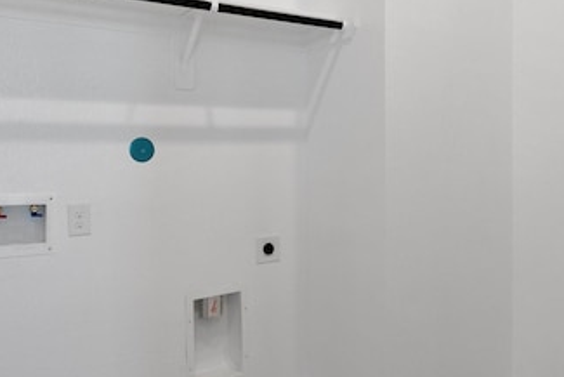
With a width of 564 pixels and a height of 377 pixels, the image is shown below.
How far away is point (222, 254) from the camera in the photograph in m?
2.04

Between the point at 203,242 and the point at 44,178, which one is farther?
the point at 203,242

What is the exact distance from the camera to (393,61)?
68.9 inches

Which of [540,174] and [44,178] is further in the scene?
[540,174]

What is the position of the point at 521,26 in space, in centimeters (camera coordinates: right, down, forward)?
(102, -69, 203)

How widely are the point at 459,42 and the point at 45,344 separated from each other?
1854 millimetres

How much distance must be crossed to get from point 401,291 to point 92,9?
1.49 meters

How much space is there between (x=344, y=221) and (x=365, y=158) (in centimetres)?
28

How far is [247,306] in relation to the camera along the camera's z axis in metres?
2.11

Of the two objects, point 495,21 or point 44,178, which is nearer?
point 44,178

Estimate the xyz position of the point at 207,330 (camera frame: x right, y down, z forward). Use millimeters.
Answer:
(-303, 578, 2108)

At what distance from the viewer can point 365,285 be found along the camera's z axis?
1884 mm

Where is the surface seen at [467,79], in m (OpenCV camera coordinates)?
(0.75, -0.44, 1.94)

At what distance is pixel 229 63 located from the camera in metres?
1.99

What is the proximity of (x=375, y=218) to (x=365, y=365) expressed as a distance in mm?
560

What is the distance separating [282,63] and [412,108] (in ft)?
2.05

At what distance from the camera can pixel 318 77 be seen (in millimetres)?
2090

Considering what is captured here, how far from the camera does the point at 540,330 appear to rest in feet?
6.76

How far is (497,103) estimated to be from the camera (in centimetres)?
204

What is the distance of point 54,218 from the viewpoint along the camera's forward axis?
67.5 inches

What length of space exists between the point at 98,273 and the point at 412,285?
1.13 m
